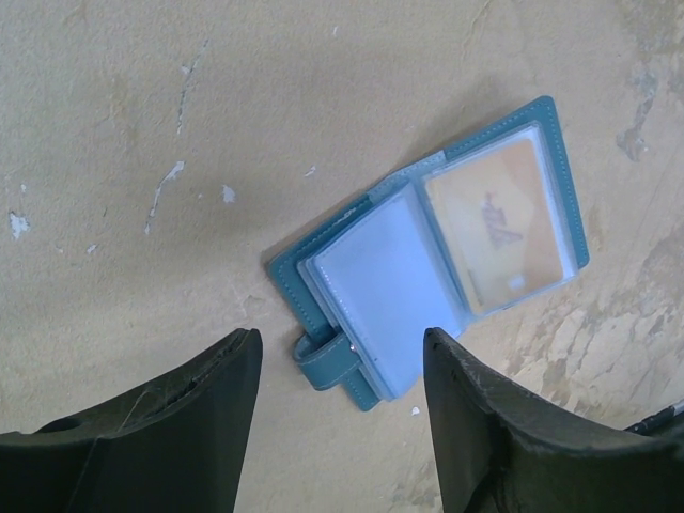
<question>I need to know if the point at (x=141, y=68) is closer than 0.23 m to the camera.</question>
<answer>yes</answer>
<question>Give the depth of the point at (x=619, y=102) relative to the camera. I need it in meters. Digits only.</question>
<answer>0.283</answer>
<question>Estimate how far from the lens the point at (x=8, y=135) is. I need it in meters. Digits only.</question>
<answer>0.152</answer>
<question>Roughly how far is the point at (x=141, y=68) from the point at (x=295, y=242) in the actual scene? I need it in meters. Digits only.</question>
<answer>0.088</answer>
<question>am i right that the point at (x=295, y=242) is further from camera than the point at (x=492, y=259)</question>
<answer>no</answer>
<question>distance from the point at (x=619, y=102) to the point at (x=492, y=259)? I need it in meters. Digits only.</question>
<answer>0.148</answer>
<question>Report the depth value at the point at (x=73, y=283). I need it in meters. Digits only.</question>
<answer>0.171</answer>
